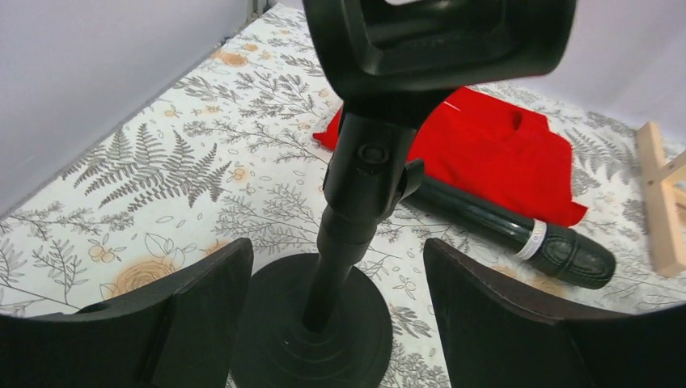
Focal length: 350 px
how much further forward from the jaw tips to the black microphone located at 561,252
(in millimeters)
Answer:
roughly 65 mm
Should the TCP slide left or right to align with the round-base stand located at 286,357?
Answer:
left
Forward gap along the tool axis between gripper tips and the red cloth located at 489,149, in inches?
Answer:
roughly 7.7 in
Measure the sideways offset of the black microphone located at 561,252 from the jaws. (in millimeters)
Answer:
right: 179 mm
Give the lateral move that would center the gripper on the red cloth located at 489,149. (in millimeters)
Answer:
right: 156 mm
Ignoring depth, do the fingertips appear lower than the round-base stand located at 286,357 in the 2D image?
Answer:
no
